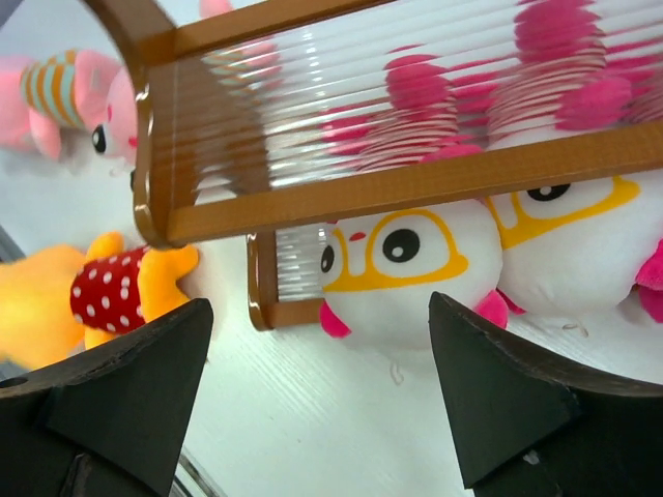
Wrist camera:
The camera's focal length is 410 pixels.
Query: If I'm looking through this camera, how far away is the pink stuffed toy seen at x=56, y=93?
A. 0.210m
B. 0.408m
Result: B
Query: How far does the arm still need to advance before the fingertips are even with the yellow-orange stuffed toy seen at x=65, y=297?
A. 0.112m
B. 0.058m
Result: A
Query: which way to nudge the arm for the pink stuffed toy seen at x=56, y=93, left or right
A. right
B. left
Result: B
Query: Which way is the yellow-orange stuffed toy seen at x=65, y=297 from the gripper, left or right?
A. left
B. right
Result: A
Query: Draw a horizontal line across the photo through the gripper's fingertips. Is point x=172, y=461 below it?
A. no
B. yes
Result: B
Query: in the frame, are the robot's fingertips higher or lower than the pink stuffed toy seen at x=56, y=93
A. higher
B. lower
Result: B
